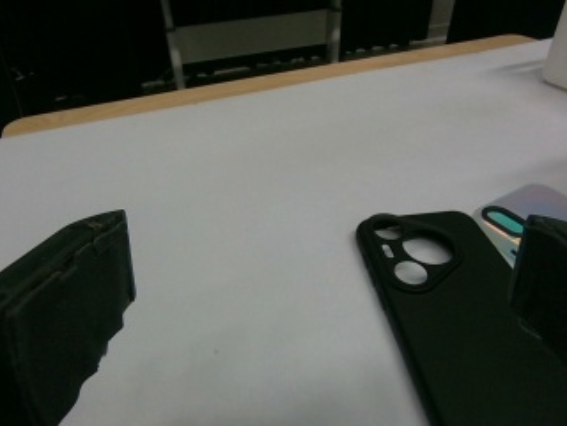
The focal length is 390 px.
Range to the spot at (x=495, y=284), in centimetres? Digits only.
20.0

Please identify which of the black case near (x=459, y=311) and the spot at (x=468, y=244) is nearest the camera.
black case near (x=459, y=311)

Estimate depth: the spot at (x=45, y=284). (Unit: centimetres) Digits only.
6.2

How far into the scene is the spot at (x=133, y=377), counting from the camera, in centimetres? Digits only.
17.7

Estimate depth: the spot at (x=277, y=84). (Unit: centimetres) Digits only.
50.6

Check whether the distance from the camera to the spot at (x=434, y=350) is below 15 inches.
Yes.

